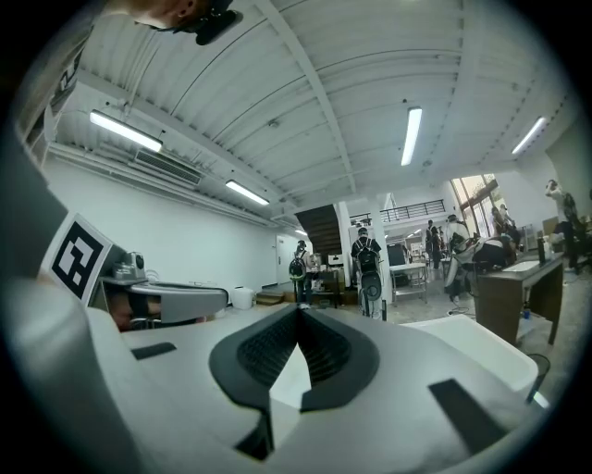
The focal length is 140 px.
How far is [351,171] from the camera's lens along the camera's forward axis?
8.087 ft

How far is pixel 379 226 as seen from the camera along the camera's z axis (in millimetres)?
2938

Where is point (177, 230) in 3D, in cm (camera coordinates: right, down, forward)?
(-261.3, -10.1, 249.6)

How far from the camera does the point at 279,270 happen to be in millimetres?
5224

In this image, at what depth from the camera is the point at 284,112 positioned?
1431mm

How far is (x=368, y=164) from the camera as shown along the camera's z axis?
2488 millimetres

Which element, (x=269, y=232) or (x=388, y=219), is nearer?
(x=269, y=232)

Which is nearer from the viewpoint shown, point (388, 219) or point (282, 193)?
point (282, 193)

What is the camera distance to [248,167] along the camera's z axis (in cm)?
237.8

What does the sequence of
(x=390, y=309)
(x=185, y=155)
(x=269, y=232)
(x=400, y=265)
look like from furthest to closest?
(x=269, y=232) > (x=400, y=265) > (x=390, y=309) > (x=185, y=155)

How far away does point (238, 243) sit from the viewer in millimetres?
3902

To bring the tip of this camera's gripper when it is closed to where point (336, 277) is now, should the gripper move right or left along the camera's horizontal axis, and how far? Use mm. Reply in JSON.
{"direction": "right", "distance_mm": 912}

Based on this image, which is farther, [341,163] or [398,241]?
[398,241]

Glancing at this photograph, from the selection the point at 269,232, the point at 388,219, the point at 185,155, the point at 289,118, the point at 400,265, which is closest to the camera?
the point at 289,118

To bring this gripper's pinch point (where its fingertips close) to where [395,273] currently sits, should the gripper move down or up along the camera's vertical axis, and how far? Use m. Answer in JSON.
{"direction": "down", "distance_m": 0.813}

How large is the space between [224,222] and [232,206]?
0.55m

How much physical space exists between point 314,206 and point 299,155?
1834 millimetres

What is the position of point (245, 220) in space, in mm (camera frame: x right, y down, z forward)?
(-1618, -442, 4252)

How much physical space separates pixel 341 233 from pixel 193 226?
3.73 m

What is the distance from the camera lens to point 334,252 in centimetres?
443.7

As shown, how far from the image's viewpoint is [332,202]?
3.62 m

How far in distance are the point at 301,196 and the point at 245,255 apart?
7.877ft

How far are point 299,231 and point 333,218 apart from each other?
6.012 ft

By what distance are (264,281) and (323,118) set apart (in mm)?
4656

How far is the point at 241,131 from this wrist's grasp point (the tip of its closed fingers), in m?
2.30

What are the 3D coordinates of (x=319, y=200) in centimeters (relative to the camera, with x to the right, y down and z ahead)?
(63.1, -94.0, 371.7)

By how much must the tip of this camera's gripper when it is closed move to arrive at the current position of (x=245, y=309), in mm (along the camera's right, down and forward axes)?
(-1268, 1824, 3015)
